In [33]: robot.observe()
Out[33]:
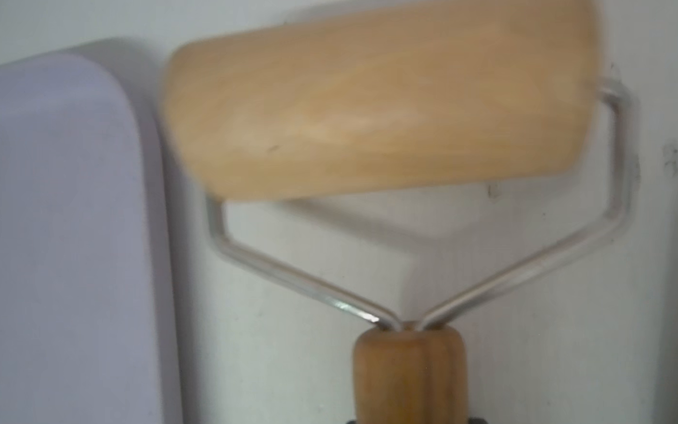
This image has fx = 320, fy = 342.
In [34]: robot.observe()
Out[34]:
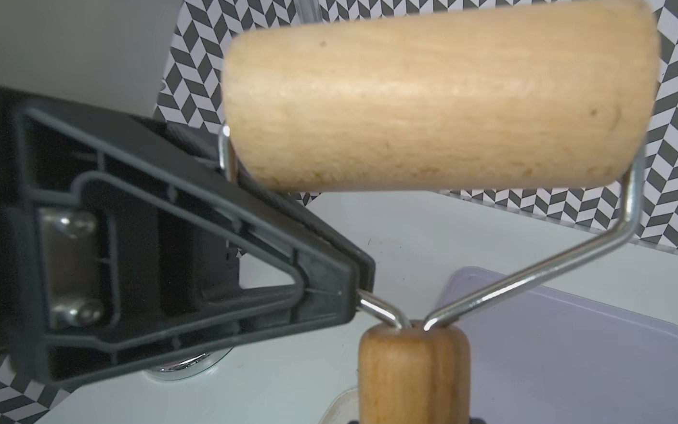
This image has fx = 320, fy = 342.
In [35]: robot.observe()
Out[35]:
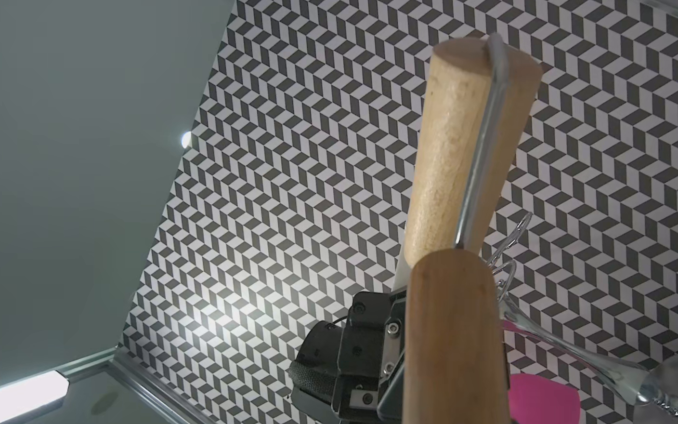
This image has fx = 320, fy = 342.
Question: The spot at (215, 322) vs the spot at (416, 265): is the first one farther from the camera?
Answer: Yep.

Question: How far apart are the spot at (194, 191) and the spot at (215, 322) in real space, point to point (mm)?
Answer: 276 mm.

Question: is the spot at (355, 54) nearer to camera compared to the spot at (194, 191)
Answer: Yep.

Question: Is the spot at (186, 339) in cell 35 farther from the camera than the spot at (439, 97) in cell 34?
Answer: Yep.

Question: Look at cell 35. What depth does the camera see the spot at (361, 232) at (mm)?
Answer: 622 mm.

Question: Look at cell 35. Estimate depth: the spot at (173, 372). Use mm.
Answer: 798 mm.

